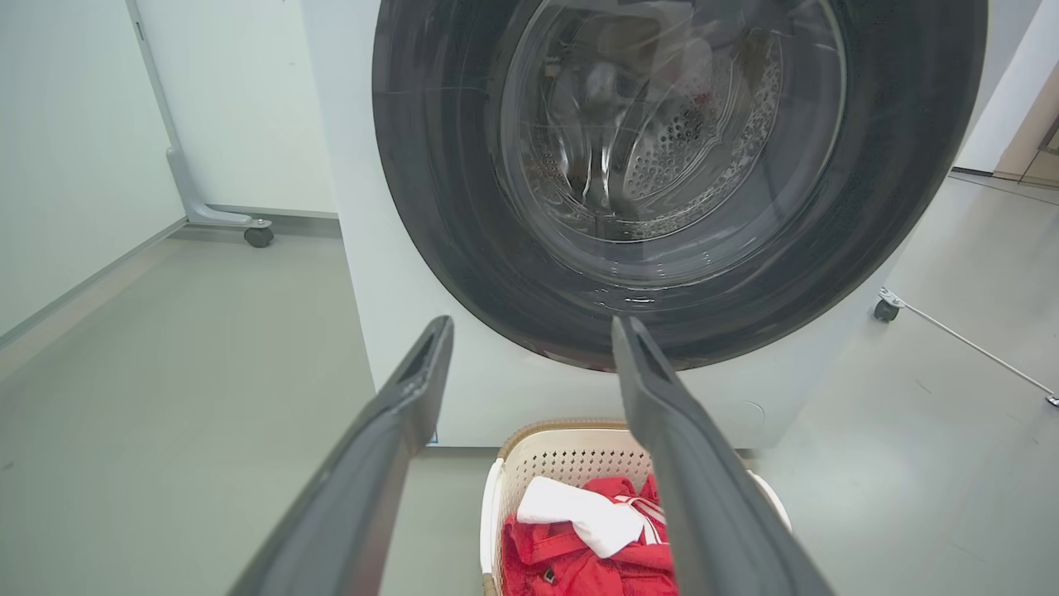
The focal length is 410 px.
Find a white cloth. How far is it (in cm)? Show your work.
Position in the image: (612, 524)
Edge pixels: (525, 491), (635, 540)
Span in the image = sqrt((635 - 525)^2 + (540 - 491)^2) = 120 px
True span: about 13.1 cm
Depth = focal length * true span / span in the image = 410 * 13.1 / 120 = 44.8 cm
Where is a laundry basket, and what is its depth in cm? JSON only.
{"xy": [572, 452], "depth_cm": 52.3}
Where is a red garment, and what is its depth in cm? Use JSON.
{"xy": [553, 568], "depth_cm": 44.6}
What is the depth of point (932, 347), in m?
1.051
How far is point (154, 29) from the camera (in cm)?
78.0
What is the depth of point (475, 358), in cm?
49.8
